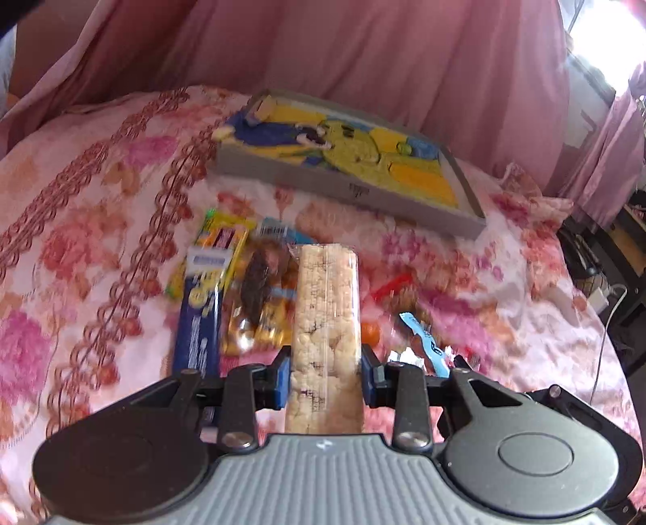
[request] Straight-line distance, the cartoon tray seen at (351, 162) to the floral bed seen at (81, 242)? Give it in inches. Leave out the unit.
[reply] 14.6
[request] Find the depth of the floral bed seen at (81, 242). Give it in inches. Leave out the unit.
[reply] 9.2
[request] From where the camera stands, is the cartoon tray seen at (351, 162) or the point at (211, 155) closer?
[reply] point at (211, 155)
[request] farther from camera: the point at (447, 397) or the point at (217, 278)?
[reply] point at (217, 278)
